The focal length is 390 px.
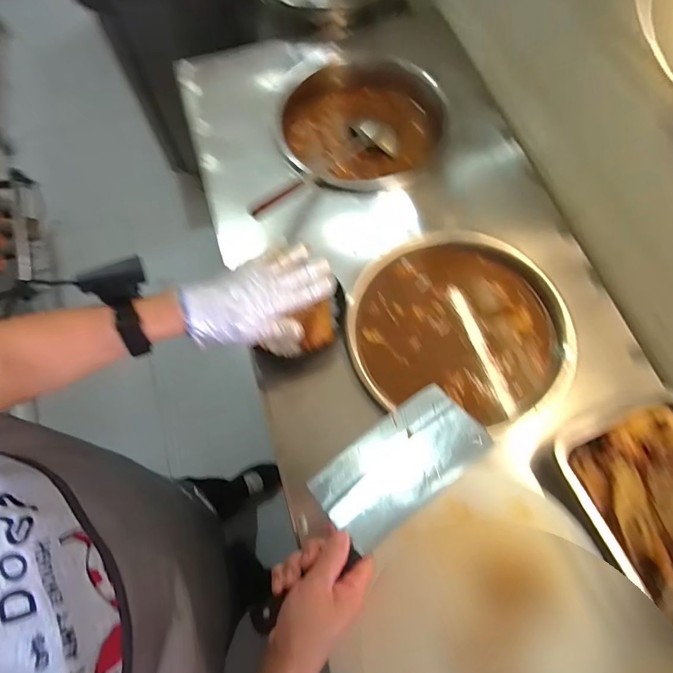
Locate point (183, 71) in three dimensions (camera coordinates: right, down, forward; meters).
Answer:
(-0.324, -0.556, 0.820)

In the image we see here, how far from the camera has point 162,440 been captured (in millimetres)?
1105

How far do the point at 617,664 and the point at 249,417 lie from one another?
0.994 metres

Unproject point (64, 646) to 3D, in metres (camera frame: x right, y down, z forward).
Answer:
(-0.145, 0.165, 0.196)

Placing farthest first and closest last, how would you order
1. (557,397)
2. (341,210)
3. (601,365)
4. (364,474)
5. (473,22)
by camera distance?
(473,22)
(341,210)
(601,365)
(557,397)
(364,474)

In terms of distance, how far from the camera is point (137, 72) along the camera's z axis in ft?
4.963

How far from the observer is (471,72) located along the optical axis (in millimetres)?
945

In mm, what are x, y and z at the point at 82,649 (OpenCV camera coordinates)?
(-139, 171, 202)

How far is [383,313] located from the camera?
2.162 ft

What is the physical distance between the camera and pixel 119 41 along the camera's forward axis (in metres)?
1.425

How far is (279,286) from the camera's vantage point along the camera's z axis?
49.7 cm

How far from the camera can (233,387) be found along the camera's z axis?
120.8 cm

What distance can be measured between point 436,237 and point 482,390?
27.3 centimetres

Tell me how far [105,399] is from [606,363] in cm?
116.7

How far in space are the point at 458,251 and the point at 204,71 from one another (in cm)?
66.7

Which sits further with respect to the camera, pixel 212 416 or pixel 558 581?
pixel 212 416

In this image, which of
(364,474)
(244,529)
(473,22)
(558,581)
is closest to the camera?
(364,474)

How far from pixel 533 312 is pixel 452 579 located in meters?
0.428

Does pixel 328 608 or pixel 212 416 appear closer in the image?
pixel 328 608

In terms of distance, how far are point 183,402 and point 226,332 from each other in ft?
2.612

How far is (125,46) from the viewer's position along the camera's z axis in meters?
1.433

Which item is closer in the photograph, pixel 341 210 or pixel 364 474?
pixel 364 474

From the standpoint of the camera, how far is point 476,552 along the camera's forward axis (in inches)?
21.48
